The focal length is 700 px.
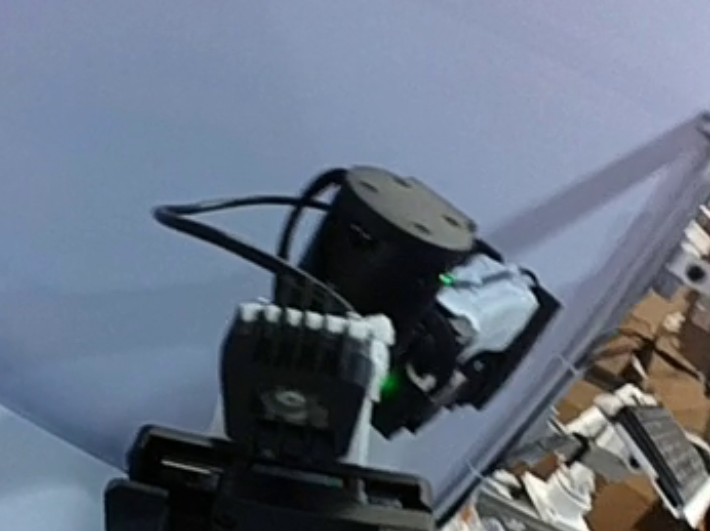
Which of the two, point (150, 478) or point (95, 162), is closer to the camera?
point (150, 478)

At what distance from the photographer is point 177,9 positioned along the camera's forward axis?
0.666 m

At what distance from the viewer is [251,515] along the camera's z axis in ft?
0.659

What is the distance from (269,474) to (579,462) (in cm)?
80.2

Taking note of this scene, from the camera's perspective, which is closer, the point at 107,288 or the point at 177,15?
the point at 177,15

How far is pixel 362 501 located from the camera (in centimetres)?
20.9

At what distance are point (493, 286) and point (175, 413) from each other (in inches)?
18.82

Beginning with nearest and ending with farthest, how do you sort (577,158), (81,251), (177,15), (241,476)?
(241,476) < (177,15) < (81,251) < (577,158)

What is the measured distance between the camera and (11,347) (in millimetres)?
751

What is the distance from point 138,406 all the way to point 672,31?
2.554 ft

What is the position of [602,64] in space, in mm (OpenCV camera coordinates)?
(287, -226, 746)

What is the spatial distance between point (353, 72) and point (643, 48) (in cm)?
34.5

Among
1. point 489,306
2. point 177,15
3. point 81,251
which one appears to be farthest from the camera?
point 81,251

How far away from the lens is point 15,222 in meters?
0.708

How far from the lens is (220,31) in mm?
681

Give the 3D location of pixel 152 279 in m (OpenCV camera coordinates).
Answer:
(-0.224, 0.016, 0.752)

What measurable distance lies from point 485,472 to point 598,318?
0.798 ft

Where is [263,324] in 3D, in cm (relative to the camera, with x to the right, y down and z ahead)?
(-2.1, 1.4, 15.9)

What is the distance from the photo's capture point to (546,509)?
1.404 meters

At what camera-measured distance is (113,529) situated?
0.189 metres

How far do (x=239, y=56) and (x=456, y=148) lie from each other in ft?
0.832

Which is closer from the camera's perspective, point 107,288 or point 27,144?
point 27,144

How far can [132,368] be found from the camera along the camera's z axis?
2.559 ft
